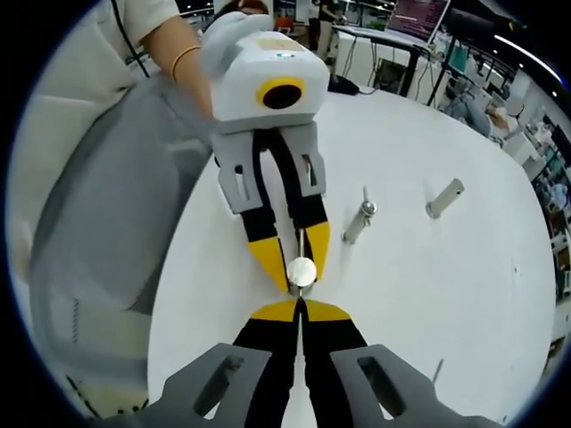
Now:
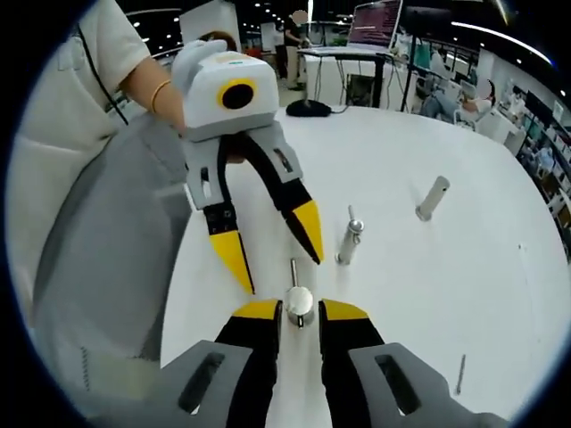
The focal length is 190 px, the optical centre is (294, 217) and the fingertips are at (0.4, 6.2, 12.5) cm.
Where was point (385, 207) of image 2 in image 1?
[398, 196]
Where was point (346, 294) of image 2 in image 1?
[346, 274]
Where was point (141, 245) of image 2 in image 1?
[147, 198]
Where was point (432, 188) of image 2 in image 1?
[446, 188]
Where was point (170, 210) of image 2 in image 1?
[181, 165]
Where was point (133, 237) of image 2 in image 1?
[139, 189]
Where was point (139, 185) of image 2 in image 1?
[152, 139]
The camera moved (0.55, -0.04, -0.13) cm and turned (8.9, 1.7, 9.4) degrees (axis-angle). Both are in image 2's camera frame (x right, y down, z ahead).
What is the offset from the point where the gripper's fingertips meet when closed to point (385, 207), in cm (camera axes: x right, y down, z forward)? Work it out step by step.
Match in image 1: (398, 196)
Lens distortion: too large to triangulate
Depth ~ 23.2 cm
Right of the camera ~ 12.1 cm
Down from the camera ~ -1.4 cm
From the fingertips = (right, down, depth) - fingertips = (12.1, -1.4, 23.2) - (0.4, 6.2, 12.5) = (11.7, -7.6, 10.7) cm
Between the fingers? no
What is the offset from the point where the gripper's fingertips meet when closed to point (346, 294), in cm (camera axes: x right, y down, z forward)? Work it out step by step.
Match in image 1: (346, 274)
Lens distortion: small
Corrected for the turn = (346, 274) rotated by (-8.9, -1.7, -9.4) degrees = (354, 298)
Shift in x = 354 - 346 = 8 px, too small to triangulate
Depth ~ 17.0 cm
Right of the camera ~ 5.1 cm
Down from the camera ~ 7.5 cm
From the fingertips = (right, down, depth) - fingertips = (5.1, 7.5, 17.0) - (0.4, 6.2, 12.5) = (4.7, 1.3, 4.5) cm
Between the fingers? no
